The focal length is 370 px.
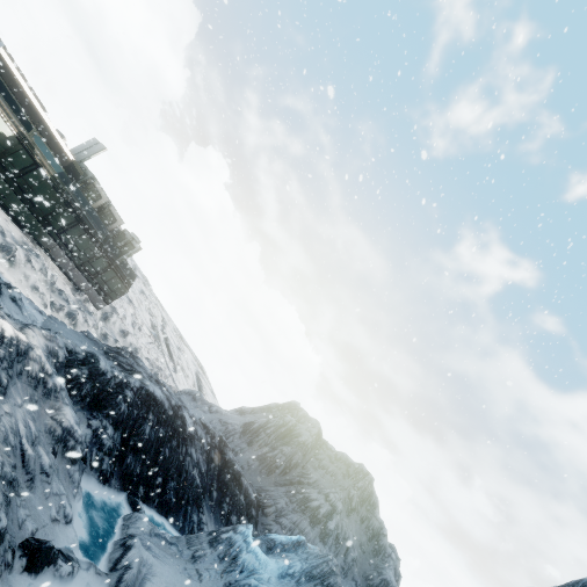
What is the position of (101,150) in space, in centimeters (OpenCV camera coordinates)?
(-1348, -994, 2548)

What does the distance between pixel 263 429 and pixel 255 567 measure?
22617mm

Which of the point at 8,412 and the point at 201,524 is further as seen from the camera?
the point at 201,524

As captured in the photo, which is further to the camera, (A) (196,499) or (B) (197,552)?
(A) (196,499)

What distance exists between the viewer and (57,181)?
20202 millimetres

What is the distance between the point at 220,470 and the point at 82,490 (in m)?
13.7

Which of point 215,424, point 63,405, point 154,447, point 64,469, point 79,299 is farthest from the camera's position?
point 215,424

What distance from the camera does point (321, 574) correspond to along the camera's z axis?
1163 cm

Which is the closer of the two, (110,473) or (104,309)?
(110,473)

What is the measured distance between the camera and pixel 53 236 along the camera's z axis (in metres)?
20.9

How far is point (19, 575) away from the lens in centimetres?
606

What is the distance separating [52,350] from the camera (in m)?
11.7

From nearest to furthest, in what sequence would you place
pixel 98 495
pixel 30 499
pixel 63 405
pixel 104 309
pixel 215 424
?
pixel 30 499 < pixel 63 405 < pixel 98 495 < pixel 104 309 < pixel 215 424

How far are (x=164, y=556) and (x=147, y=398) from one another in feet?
21.3

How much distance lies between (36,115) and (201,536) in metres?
22.6

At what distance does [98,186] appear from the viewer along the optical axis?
2291 cm

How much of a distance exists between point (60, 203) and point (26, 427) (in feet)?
53.4

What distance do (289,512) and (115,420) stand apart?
1795cm

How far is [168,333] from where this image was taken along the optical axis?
52212mm

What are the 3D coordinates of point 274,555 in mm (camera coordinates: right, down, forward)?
(-715, 9501, 12979)

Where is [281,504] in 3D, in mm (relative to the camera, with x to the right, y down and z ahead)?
(-941, 15402, 26325)

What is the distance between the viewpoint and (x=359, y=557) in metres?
30.7

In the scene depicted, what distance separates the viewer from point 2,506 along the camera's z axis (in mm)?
5820
